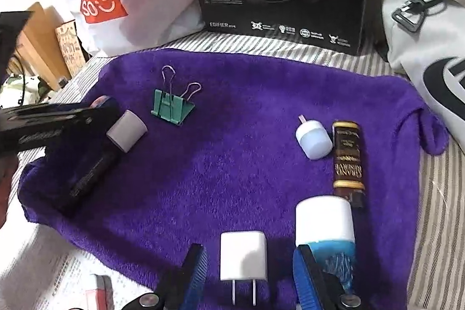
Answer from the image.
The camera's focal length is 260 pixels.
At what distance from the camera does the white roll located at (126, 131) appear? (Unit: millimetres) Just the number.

216

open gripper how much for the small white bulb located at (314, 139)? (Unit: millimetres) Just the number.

24

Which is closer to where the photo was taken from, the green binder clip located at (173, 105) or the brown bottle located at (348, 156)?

brown bottle

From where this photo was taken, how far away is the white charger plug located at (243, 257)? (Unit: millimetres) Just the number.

148

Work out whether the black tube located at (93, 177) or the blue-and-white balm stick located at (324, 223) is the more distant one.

black tube

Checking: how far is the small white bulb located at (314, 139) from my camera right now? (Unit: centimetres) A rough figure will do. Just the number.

19

